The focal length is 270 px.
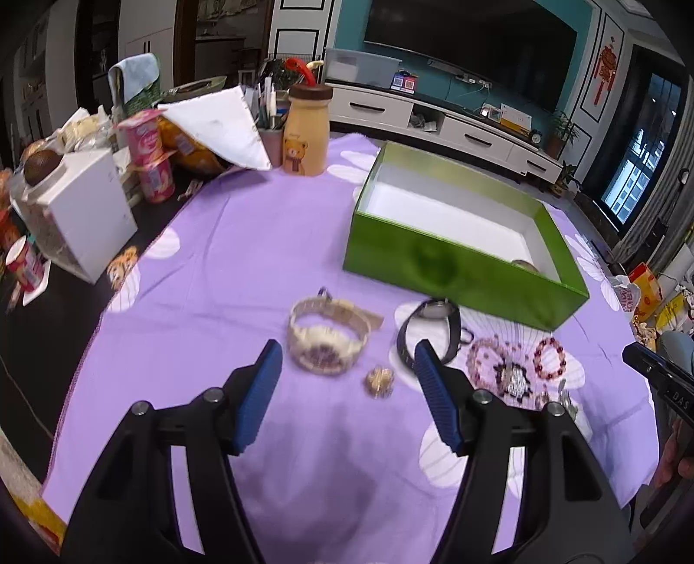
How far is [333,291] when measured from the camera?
0.822ft

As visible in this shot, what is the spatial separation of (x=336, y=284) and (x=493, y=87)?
226.5 centimetres

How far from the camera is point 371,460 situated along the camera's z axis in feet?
0.509

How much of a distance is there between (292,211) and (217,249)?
10.6cm

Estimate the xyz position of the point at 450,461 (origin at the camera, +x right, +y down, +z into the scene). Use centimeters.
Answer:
(8.0, 14.4, 15.7)

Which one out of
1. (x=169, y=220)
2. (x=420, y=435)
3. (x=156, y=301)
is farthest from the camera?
(x=169, y=220)

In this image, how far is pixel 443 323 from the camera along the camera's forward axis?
0.804ft

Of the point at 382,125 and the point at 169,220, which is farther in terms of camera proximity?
the point at 382,125

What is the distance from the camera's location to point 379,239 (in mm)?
228

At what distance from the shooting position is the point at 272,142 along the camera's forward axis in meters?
0.359

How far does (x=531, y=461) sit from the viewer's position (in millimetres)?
49

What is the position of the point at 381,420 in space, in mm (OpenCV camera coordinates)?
(25, 109, 177)

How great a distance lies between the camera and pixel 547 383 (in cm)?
21.0

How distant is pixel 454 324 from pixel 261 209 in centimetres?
25.7

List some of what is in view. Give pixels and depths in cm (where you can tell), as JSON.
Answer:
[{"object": "cream watch", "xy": [325, 339], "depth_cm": 17.4}, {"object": "yellow bottle", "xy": [304, 139], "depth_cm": 34.2}, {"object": "black watch", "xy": [430, 334]}, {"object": "white carton", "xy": [87, 208]}]

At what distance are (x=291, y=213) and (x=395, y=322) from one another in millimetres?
183

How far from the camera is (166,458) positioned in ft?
0.167
